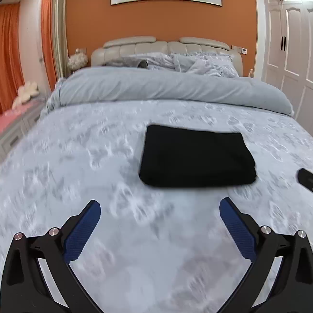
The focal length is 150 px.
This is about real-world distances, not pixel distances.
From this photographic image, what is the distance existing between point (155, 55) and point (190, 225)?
132.2cm

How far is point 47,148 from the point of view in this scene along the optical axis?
476 millimetres

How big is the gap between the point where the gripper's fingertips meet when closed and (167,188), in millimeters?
213

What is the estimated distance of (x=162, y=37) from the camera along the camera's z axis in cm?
137.2

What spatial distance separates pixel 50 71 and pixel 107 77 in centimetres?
119.6

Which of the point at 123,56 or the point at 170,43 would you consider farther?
the point at 170,43

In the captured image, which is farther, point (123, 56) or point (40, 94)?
point (40, 94)

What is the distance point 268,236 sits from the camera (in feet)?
0.18

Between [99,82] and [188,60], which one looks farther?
[188,60]

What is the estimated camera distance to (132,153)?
43.9 centimetres

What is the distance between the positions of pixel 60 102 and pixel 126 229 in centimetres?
97.8

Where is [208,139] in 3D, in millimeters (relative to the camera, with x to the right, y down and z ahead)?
(143, -46, 396)

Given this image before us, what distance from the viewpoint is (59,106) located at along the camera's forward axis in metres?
0.84

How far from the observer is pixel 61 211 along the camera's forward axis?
0.926ft

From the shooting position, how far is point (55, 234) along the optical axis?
0.06 metres

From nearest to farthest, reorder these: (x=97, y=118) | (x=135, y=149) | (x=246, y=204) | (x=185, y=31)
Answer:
(x=246, y=204)
(x=135, y=149)
(x=97, y=118)
(x=185, y=31)

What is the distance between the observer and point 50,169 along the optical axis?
15.32 inches

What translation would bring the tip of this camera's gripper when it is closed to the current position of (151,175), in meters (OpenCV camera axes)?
(-0.012, 0.005, 0.179)

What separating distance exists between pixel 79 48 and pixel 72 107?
4.812ft

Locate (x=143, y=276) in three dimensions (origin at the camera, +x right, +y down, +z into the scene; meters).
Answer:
(-0.023, 0.203, 0.191)

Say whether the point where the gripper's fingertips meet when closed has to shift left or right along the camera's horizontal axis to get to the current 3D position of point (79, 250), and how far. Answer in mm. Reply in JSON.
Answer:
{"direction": "left", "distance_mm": 50}

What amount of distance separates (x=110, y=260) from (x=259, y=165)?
46.4 cm

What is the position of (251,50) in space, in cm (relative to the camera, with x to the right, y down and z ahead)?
(135.5, -153.0, 139.4)

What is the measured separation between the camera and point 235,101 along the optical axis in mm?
738

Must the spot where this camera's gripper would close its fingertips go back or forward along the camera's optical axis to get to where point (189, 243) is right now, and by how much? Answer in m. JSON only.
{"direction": "forward", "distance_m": 0.105}

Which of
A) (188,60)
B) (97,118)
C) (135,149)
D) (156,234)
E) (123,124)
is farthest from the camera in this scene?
(188,60)

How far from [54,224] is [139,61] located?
1.21m
